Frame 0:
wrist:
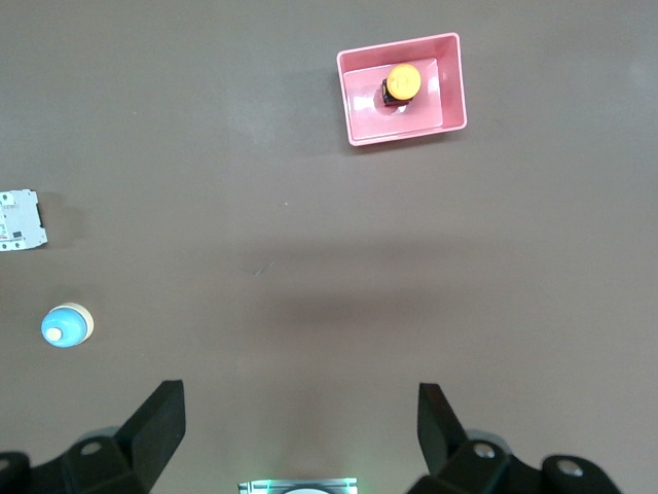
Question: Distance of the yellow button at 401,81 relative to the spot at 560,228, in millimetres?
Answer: I get 324 mm.

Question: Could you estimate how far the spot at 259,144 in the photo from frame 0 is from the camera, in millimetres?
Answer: That's 546 mm.

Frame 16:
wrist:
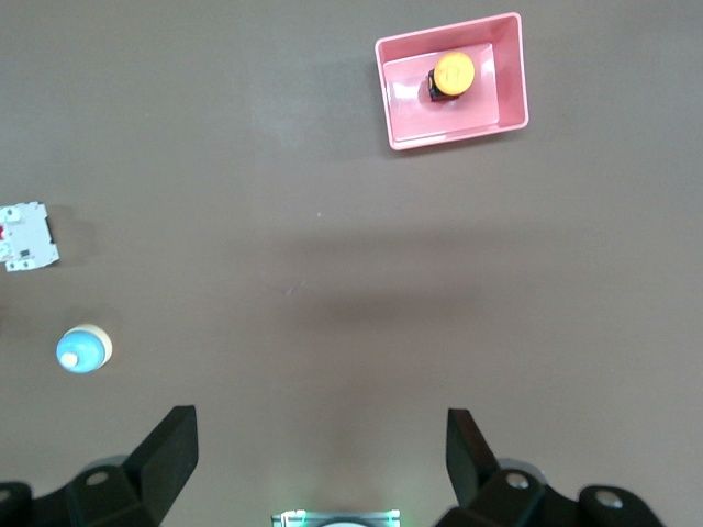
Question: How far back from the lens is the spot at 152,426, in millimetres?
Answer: Maybe 618 mm.

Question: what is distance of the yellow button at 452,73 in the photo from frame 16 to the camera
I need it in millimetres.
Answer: Looks like 413 mm.

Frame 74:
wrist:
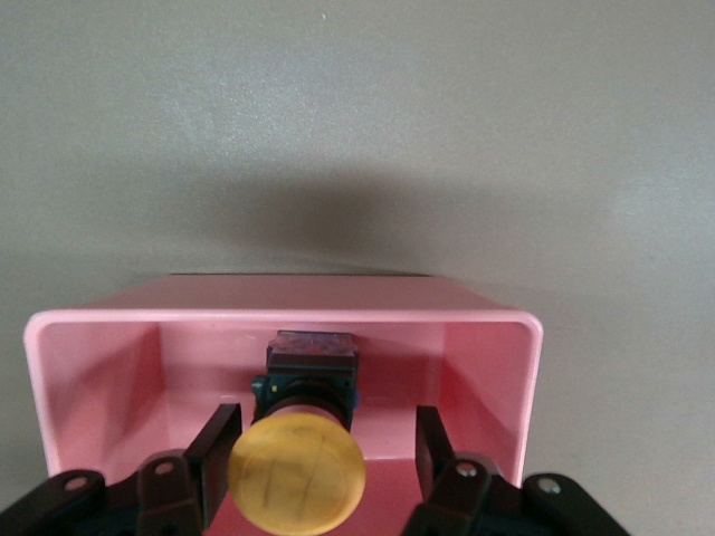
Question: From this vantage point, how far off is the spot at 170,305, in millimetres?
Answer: About 122 mm from the camera.

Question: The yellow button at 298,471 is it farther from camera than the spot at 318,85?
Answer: No

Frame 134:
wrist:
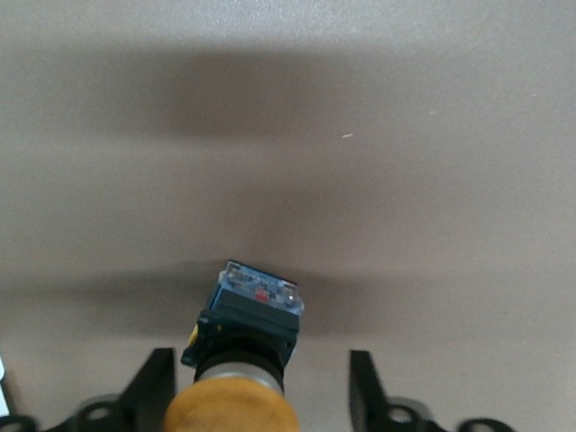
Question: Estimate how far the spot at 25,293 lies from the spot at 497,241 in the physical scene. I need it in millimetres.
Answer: 205 mm or so.

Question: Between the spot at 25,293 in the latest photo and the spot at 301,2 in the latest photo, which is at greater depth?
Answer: The spot at 25,293 in the latest photo sits farther back.

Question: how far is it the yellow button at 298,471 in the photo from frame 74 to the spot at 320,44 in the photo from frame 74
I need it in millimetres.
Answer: About 152 mm, straight-line.

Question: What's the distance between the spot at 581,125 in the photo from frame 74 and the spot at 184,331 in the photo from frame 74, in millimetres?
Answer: Somewhere around 193 mm.

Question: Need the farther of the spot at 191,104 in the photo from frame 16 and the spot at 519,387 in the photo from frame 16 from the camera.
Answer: I'd go with the spot at 519,387 in the photo from frame 16.

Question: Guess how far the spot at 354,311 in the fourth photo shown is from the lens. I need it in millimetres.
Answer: The depth is 199 mm.

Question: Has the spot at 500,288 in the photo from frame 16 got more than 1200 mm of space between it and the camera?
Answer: No

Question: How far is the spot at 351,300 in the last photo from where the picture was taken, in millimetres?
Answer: Close to 197 mm.

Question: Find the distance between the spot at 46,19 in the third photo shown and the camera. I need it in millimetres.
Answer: That's 157 mm.

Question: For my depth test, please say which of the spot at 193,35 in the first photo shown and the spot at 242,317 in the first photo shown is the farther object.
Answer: I'd go with the spot at 242,317 in the first photo shown.

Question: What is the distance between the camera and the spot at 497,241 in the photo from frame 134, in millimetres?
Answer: It's about 188 mm away.

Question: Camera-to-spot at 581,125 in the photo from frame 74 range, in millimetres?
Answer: The depth is 185 mm.

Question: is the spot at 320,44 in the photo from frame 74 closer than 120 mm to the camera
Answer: No

